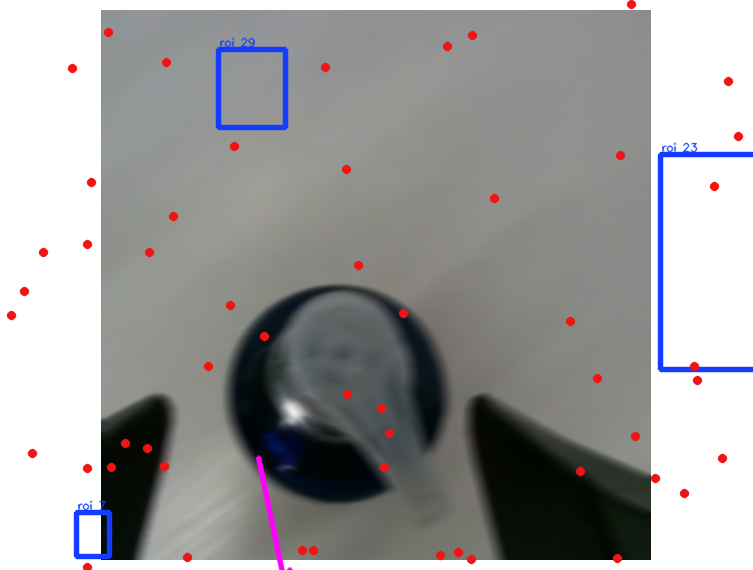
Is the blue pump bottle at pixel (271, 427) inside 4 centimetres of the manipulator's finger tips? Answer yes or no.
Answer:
yes
